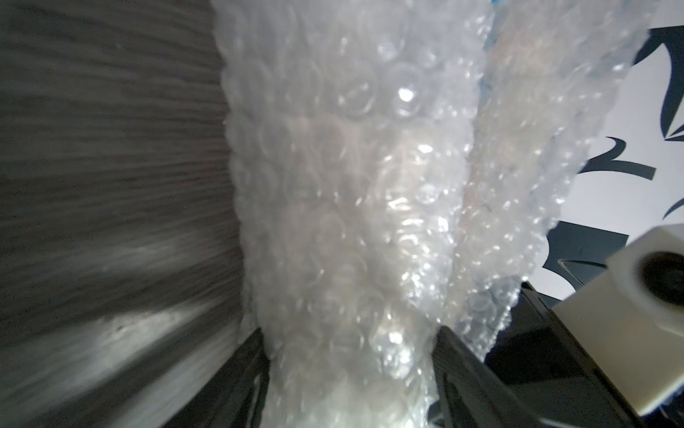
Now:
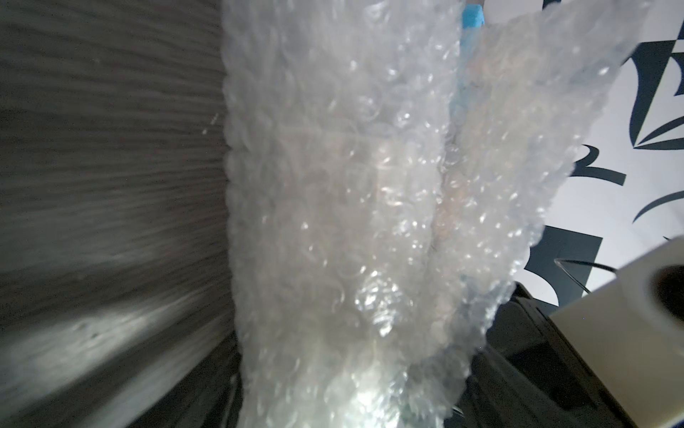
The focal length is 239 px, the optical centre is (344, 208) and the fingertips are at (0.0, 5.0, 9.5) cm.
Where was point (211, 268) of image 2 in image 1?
[232, 261]
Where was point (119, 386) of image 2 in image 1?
[149, 383]
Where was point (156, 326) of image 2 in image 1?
[179, 320]
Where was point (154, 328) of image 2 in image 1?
[177, 322]
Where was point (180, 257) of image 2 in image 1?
[202, 250]
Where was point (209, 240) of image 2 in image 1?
[229, 233]
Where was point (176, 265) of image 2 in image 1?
[198, 259]
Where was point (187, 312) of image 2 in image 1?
[210, 307]
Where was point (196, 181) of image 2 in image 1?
[217, 172]
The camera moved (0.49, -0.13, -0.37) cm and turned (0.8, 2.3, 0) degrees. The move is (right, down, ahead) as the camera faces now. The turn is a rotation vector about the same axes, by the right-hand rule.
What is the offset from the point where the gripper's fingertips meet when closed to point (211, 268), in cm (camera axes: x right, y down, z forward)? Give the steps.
Same point in image 1: (232, 261)
Lens distortion: small
Without the rotation = (232, 261) rotated by (-0.8, -2.3, 0) degrees = (220, 266)
Parallax in x = 220 - 211 = 9 px, too small to triangulate
Depth: about 9.5 cm
Right of the camera: about -5.3 cm
Down from the camera: about 2.2 cm
Offset = (right, down, depth) - fingertips = (-5.3, 2.2, 9.5) - (0.0, 5.0, 9.5) = (-5.3, -2.8, 0.0) cm
Would the fingertips close on that exact spot? no
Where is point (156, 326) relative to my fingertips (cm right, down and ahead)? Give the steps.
Same point in image 1: (179, 320)
Lens distortion: small
Without the rotation = (179, 320) rotated by (-0.8, -2.3, 0) degrees = (163, 327)
Parallax in x = 163 - 156 = 7 px, too small to triangulate
Depth: about 8.2 cm
Right of the camera: about -6.5 cm
Down from the camera: about 3.8 cm
Offset = (right, down, depth) - fingertips = (-6.5, 3.8, 8.2) - (0.0, 5.0, 9.5) = (-6.5, -1.2, -1.3) cm
Would the fingertips close on that exact spot? no
